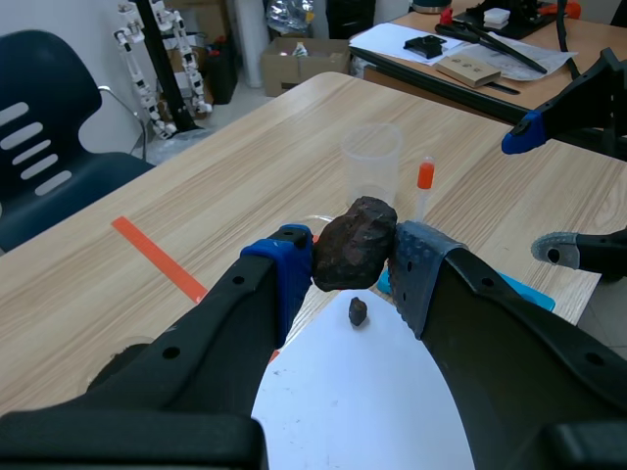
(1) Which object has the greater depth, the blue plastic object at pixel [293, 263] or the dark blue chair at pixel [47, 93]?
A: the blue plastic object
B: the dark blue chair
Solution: B: the dark blue chair
